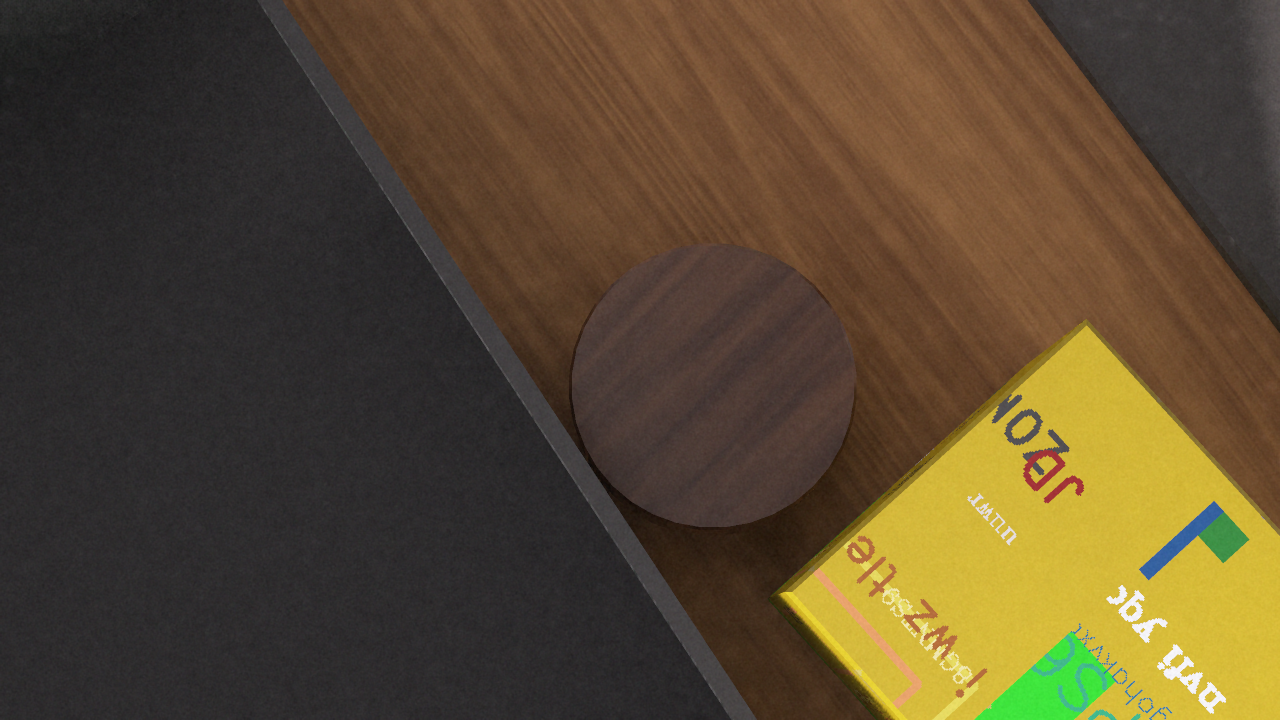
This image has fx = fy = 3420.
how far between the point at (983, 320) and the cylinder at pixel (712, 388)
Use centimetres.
6.1
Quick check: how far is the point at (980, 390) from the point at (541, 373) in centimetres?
8.0
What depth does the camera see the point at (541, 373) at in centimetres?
62.6
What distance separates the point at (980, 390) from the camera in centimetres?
62.5
